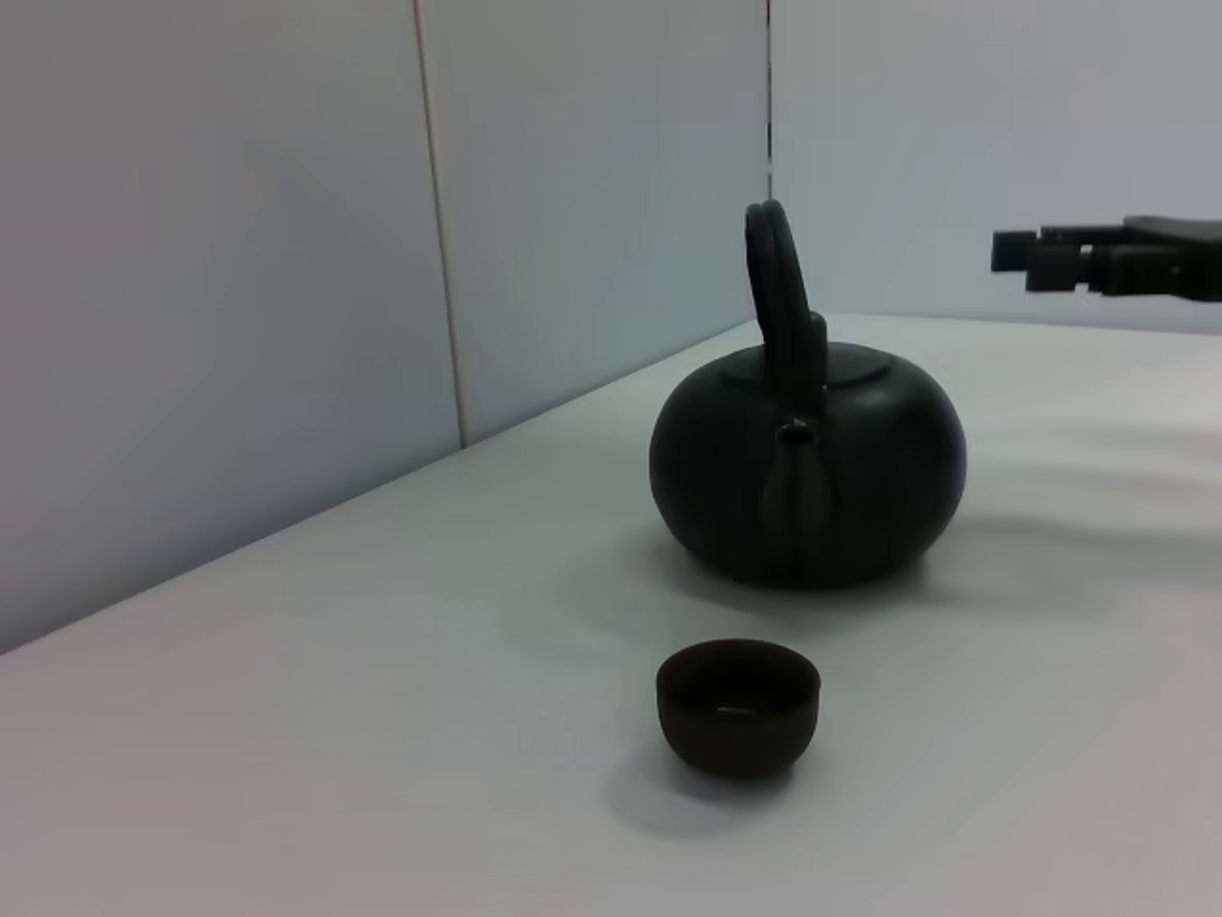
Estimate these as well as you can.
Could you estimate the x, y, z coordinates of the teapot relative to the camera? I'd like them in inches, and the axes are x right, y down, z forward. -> (3.1, -0.1, 17.2)
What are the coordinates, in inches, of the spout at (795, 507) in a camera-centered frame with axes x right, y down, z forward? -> (3.0, 0.7, 17.5)
